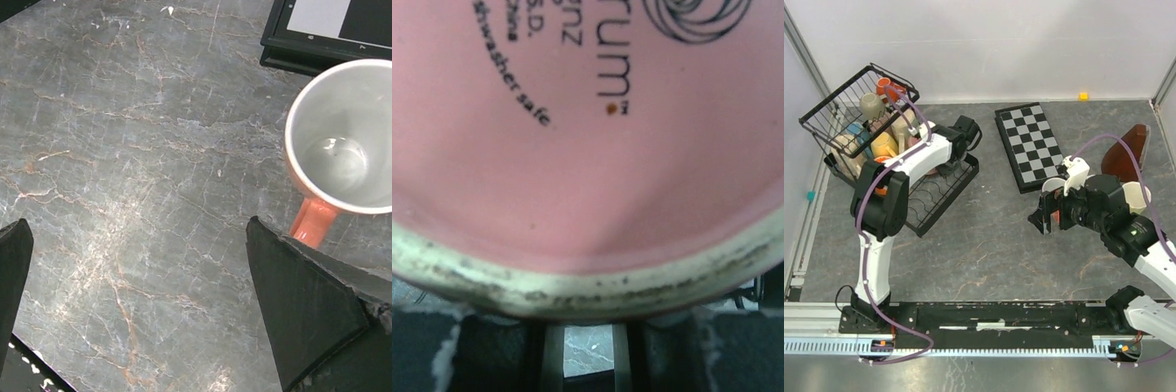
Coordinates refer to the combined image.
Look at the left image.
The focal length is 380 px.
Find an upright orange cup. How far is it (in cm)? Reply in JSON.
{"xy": [373, 136], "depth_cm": 26.0}
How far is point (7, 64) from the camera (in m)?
0.391
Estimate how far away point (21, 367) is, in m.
0.342
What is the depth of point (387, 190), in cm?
23.8
